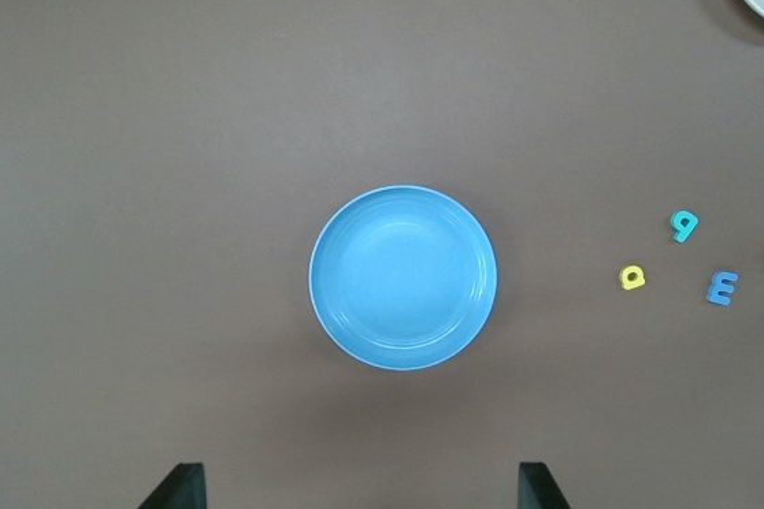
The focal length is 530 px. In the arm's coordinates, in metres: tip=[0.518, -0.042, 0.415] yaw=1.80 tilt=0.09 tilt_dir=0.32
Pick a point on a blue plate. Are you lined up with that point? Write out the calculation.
Blue plate: at (403, 264)
Going straight down, the gripper lands at: (384, 264)
Error right in the image ≈ 0.020 m
Error up in the image ≈ -0.001 m
Image right, in the arm's axes = (cos(yaw), sin(yaw)) = (cos(1.80), sin(1.80)) = (-0.227, 0.974)
Image up, in the arm's axes = (-sin(yaw), cos(yaw)) = (-0.974, -0.227)
Move = error right · image right + error up · image up = 0.020 · (-0.227, 0.974) + (-0.001) · (-0.974, -0.227) = (-0.004, 0.020) m
Target = tip + move = (0.518, -0.042) + (-0.004, 0.020) = (0.514, -0.022) m
Distance to move = √((-0.004)² + 0.020²) = 0.02040 m
Lined up (within 0.02 m)? 0.02040 ≥ 0.02, so no
